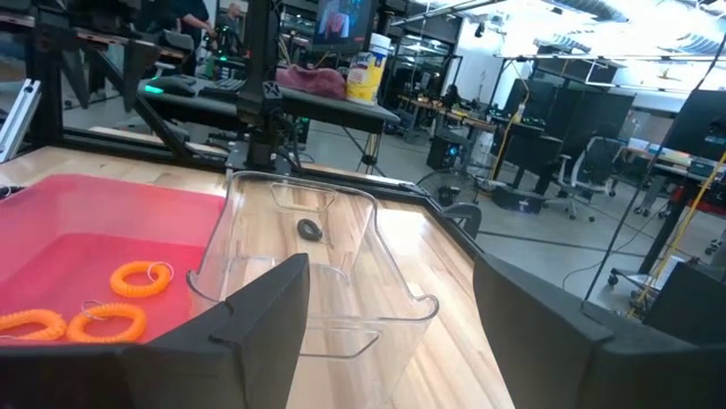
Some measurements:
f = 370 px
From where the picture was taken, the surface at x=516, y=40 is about 496.7 centimeters away.
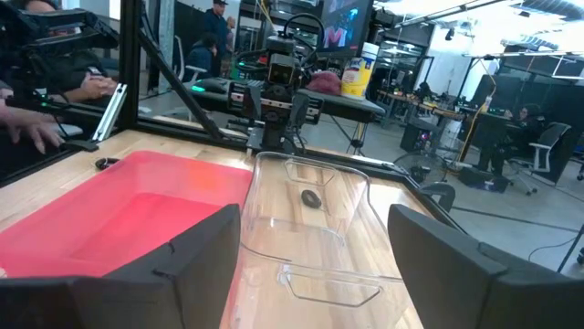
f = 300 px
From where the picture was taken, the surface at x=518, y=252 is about 236.3 centimeters away.
